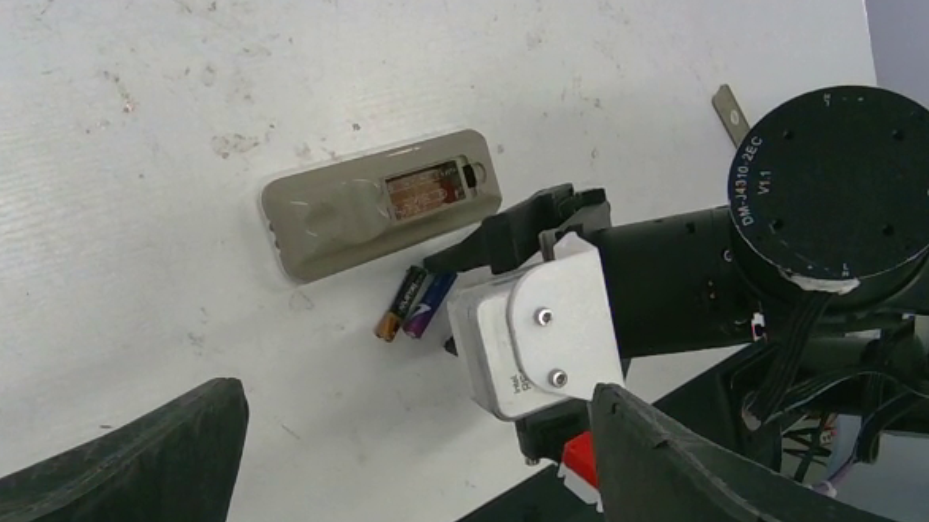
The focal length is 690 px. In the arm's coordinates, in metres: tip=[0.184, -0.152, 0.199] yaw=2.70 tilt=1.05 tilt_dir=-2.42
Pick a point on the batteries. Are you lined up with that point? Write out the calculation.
Batteries: at (414, 305)
Spot straight below the gripper: (190, 363)
Gap right in the picture: about 0.114 m
Gap up in the picture: about 0.031 m
Picture right, in the arm's axes = (cos(yaw), sin(yaw)) = (cos(2.70), sin(2.70)) = (-0.904, 0.427)
Picture up, in the arm's axes = (-sin(yaw), cos(yaw)) = (-0.427, -0.904)
Move = gap right * picture right + gap up * picture up = 0.114 * (-0.904, 0.427) + 0.031 * (-0.427, -0.904) = (-0.116, 0.021) m
New position = tip + move = (0.184, -0.152) + (-0.116, 0.021) = (0.068, -0.131) m
Distance to move = sqrt((-0.116)^2 + 0.021^2) = 0.118 m
Lined up (within 0.02 m)? 0.118 >= 0.02, so no
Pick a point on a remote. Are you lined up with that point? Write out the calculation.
Remote: at (374, 221)
Spot straight below the gripper: (190, 363)
Gap right in the picture: about 0.080 m
Gap up in the picture: about 0.070 m
Picture right, in the arm's axes = (cos(yaw), sin(yaw)) = (cos(2.70), sin(2.70)) = (-0.904, 0.427)
Picture up, in the arm's axes = (-sin(yaw), cos(yaw)) = (-0.427, -0.904)
Move = gap right * picture right + gap up * picture up = 0.080 * (-0.904, 0.427) + 0.070 * (-0.427, -0.904) = (-0.102, -0.029) m
New position = tip + move = (0.184, -0.152) + (-0.102, -0.029) = (0.082, -0.181) m
Distance to move = sqrt((-0.102)^2 + (-0.029)^2) = 0.106 m
Lined up (within 0.02 m)? 0.106 >= 0.02, so no
